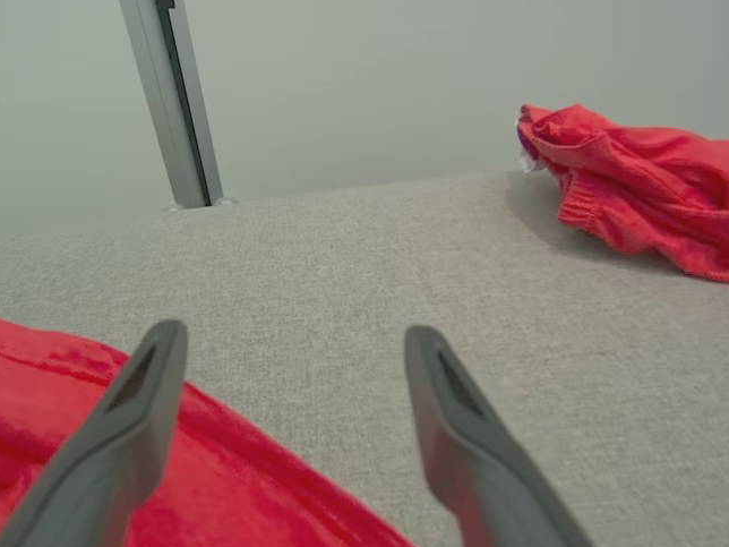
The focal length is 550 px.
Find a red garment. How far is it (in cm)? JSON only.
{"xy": [669, 191], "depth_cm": 26.2}
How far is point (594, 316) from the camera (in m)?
0.249
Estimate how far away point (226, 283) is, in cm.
30.2
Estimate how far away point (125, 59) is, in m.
0.609
